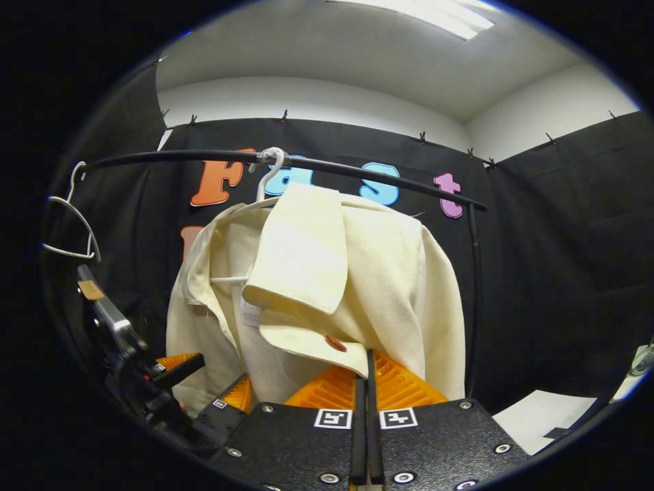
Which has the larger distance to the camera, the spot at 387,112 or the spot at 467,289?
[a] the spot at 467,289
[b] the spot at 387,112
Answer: [b] the spot at 387,112
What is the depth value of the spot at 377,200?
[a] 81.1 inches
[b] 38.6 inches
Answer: [b] 38.6 inches
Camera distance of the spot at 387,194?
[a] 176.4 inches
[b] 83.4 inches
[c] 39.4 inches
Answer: [c] 39.4 inches
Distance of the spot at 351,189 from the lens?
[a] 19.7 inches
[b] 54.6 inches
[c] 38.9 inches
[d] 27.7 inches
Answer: [c] 38.9 inches
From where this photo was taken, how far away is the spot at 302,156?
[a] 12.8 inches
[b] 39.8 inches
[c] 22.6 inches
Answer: [b] 39.8 inches
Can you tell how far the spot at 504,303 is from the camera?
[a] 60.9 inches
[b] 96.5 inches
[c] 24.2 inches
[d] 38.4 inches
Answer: [d] 38.4 inches
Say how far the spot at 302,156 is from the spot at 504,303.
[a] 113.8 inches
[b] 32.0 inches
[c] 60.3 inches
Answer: [c] 60.3 inches
